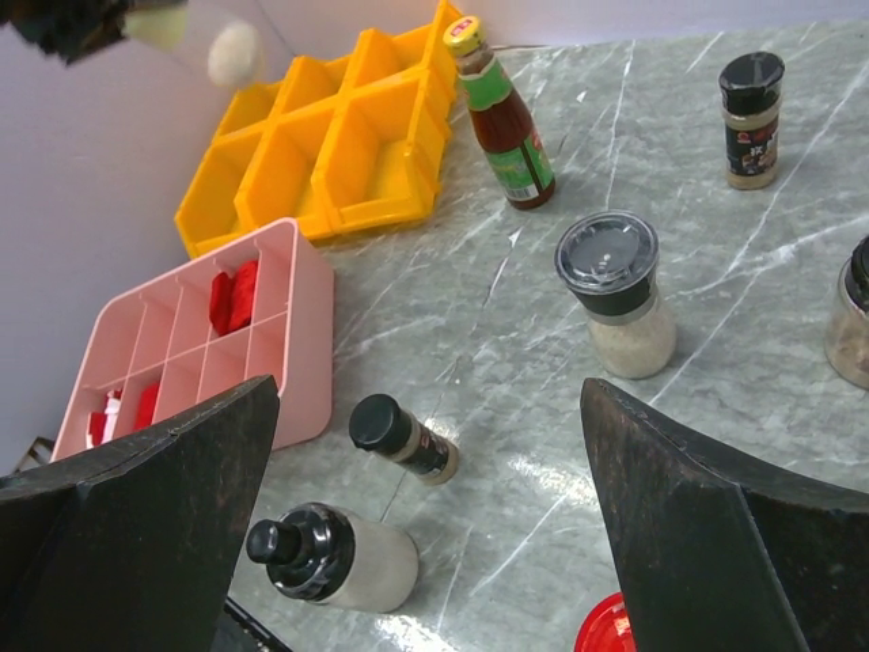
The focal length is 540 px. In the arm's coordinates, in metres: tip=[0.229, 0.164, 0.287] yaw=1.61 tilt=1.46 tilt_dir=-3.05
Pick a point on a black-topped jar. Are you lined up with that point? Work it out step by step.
Black-topped jar: at (607, 251)
Going straight down, the gripper lands at: (622, 554)
Offset right in the picture ≈ 0.042 m (measured in the arm's xy plane; from this camera angle, the point appears left of the landing spot)
Offset up in the picture ≈ 0.148 m
Picture right, in the arm's axes = (cos(yaw), sin(yaw)) = (cos(1.61), sin(1.61)) = (-0.039, 0.999)
Picture up, in the arm's axes = (-sin(yaw), cos(yaw)) = (-0.999, -0.039)
Move = offset right × picture right + offset up × picture up = 0.042 × (-0.039, 0.999) + 0.148 × (-0.999, -0.039) = (-0.149, 0.036) m
Goal = tip + move = (0.229, 0.164) + (-0.149, 0.036) = (0.080, 0.200) m
Length of the move = √((-0.149)² + 0.036²) = 0.153 m
Lined up (within 0.02 m)? 0.153 ≥ 0.02, so no
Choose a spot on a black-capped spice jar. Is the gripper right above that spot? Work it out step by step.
Black-capped spice jar: at (384, 428)
Going straight down, the gripper lands at: (622, 554)
Offset right in the picture ≈ -0.125 m
Offset up in the picture ≈ 0.072 m
Picture right, in the arm's axes = (cos(yaw), sin(yaw)) = (cos(1.61), sin(1.61)) = (-0.039, 0.999)
Picture up, in the arm's axes = (-sin(yaw), cos(yaw)) = (-0.999, -0.039)
Move = offset right × picture right + offset up × picture up = -0.125 × (-0.039, 0.999) + 0.072 × (-0.999, -0.039) = (-0.067, -0.128) m
Goal = tip + move = (0.229, 0.164) + (-0.067, -0.128) = (0.162, 0.036) m
Length of the move = √((-0.067)² + (-0.128)²) = 0.144 m
Lined up (within 0.02 m)? 0.144 ≥ 0.02, so no
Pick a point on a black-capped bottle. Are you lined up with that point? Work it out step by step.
Black-capped bottle: at (323, 556)
Going straight down, the gripper lands at: (622, 554)
Offset right in the picture ≈ -0.160 m
Offset up in the picture ≈ -0.008 m
Picture right, in the arm's axes = (cos(yaw), sin(yaw)) = (cos(1.61), sin(1.61)) = (-0.039, 0.999)
Picture up, in the arm's axes = (-sin(yaw), cos(yaw)) = (-0.999, -0.039)
Move = offset right × picture right + offset up × picture up = -0.160 × (-0.039, 0.999) + (-0.008) × (-0.999, -0.039) = (0.014, -0.160) m
Goal = tip + move = (0.229, 0.164) + (0.014, -0.160) = (0.243, 0.004) m
Length of the move = √(0.014² + (-0.160)²) = 0.161 m
Lined up (within 0.02 m)? 0.161 ≥ 0.02, so no
